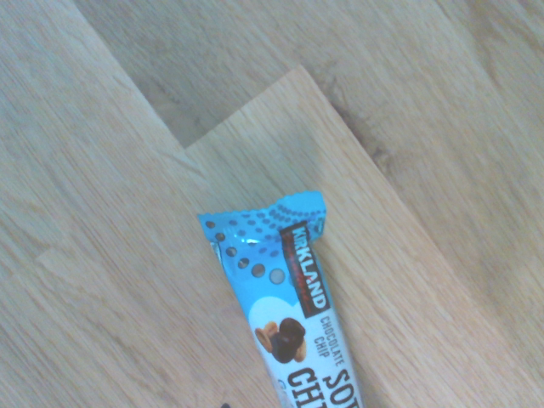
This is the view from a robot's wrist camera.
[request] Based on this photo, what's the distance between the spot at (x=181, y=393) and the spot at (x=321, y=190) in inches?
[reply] 3.4
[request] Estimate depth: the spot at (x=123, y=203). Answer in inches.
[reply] 7.1
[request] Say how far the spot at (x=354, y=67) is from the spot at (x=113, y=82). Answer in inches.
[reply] 3.3
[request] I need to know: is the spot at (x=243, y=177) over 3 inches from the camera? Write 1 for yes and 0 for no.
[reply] 1
